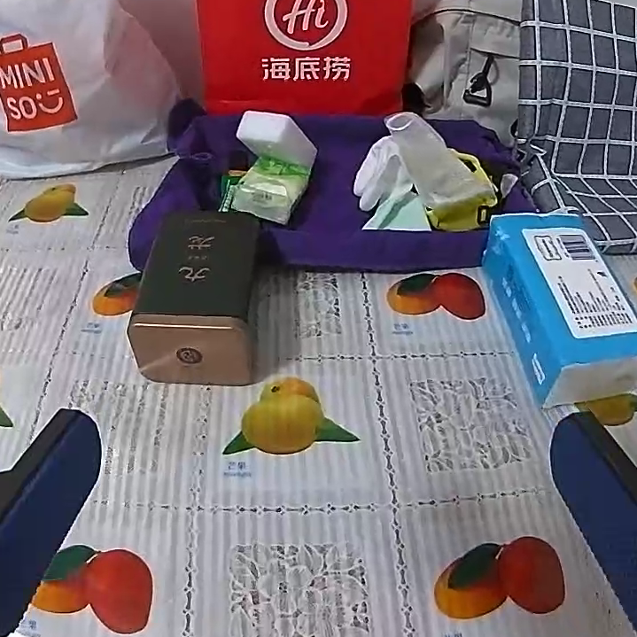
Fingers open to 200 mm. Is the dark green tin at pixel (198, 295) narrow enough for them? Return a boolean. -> true
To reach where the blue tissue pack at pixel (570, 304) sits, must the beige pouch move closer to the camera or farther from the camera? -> closer
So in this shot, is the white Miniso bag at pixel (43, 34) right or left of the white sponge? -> left
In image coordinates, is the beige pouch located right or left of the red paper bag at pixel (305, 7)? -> right
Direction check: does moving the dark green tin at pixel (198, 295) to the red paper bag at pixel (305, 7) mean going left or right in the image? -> right
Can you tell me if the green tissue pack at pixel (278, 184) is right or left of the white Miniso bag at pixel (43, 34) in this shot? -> right
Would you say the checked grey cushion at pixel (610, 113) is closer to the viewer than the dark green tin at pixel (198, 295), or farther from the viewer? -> farther
